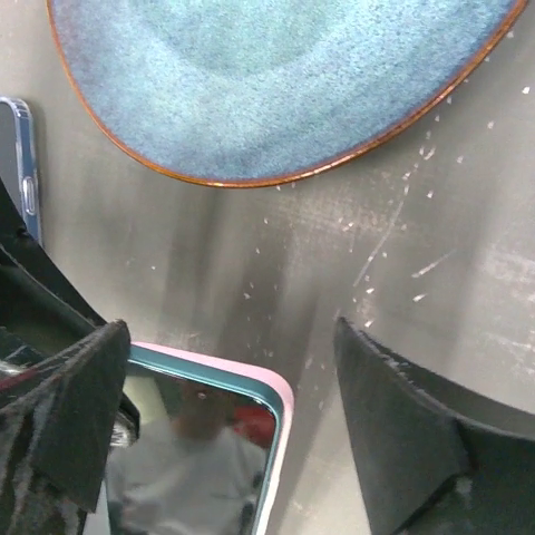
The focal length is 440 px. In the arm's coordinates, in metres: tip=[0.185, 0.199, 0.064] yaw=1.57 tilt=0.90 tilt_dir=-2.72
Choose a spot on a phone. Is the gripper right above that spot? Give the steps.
Phone: pixel (200, 474)
Spot straight below the gripper: (287, 309)
Offset right in the picture ≈ -0.019 m
Offset up in the picture ≈ -0.061 m
Picture right, in the arm's axes = (cos(yaw), sin(yaw)) = (cos(1.57), sin(1.57)) = (0.001, 1.000)
Picture up, in the arm's axes = (-sin(yaw), cos(yaw)) = (-1.000, 0.001)
Move = offset right × picture right + offset up × picture up = -0.019 × (0.001, 1.000) + (-0.061) × (-1.000, 0.001) = (0.061, -0.019) m
Goal = tip + move = (0.185, 0.199) + (0.061, -0.019) = (0.246, 0.180) m
Length of the move = √(0.061² + (-0.019)²) = 0.064 m
Lined up (within 0.02 m)? 0.064 ≥ 0.02, so no
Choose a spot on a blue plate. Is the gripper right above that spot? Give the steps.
Blue plate: pixel (219, 91)
Spot straight below the gripper: (287, 309)
Offset right in the picture ≈ -0.026 m
Offset up in the picture ≈ 0.094 m
Picture right, in the arm's axes = (cos(yaw), sin(yaw)) = (cos(1.57), sin(1.57)) = (0.001, 1.000)
Picture up, in the arm's axes = (-sin(yaw), cos(yaw)) = (-1.000, 0.001)
Move = offset right × picture right + offset up × picture up = -0.026 × (0.001, 1.000) + 0.094 × (-1.000, 0.001) = (-0.094, -0.026) m
Goal = tip + move = (0.185, 0.199) + (-0.094, -0.026) = (0.091, 0.173) m
Length of the move = √((-0.094)² + (-0.026)²) = 0.098 m
Lined up (within 0.02 m)? 0.098 ≥ 0.02, so no
